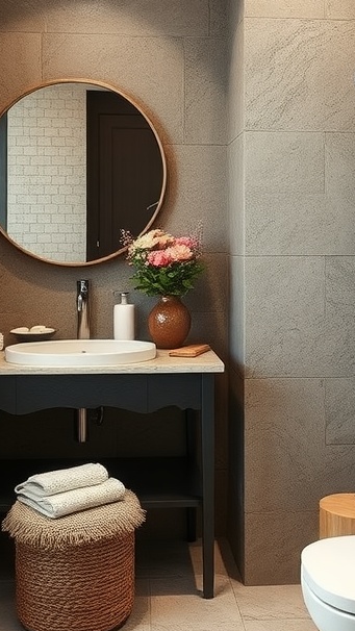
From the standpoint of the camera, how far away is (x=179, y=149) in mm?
3295

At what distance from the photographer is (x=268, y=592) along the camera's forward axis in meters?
2.95

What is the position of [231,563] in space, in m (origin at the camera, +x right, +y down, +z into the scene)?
(0.21, 0.94, 3.18)

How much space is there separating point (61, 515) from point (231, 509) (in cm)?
96

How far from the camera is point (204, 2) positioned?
3248 millimetres

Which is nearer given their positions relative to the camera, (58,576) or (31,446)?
(58,576)

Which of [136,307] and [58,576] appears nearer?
[58,576]

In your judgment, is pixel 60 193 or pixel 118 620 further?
pixel 60 193

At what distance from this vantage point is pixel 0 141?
319 centimetres

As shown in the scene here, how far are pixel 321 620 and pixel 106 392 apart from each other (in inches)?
46.3

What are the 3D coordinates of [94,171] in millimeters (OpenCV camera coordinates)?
(-332, -575, 3224)

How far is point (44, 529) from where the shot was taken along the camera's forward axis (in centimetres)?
251

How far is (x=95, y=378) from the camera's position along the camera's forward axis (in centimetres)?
278

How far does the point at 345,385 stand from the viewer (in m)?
2.97

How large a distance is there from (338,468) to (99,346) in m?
1.00

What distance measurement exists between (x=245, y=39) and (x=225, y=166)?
602 mm

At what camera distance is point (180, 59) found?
3.26 metres

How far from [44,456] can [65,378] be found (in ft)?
2.31

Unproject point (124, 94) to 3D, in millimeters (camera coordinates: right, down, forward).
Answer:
(-214, -889, 3228)

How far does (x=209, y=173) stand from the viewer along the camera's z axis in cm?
331

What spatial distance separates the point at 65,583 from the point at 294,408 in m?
0.99
